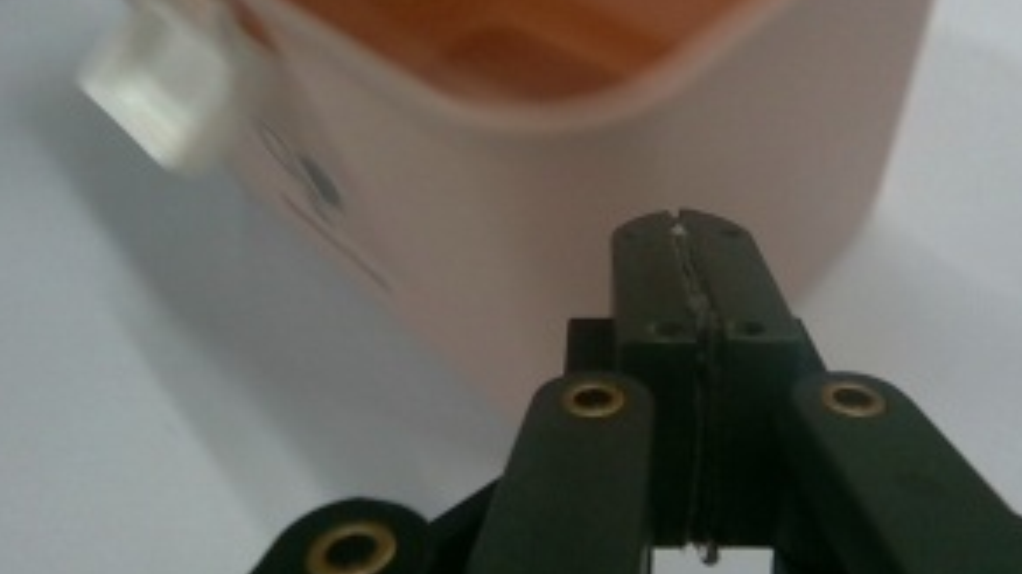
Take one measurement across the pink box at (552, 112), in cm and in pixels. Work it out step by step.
Actual span ~ 20.1 cm
Edges: (110, 112), (901, 112)
Span in the image = 901 - 110 = 791 px
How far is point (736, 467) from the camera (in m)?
0.078
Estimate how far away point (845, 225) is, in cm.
24.0
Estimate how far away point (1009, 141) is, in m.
0.286
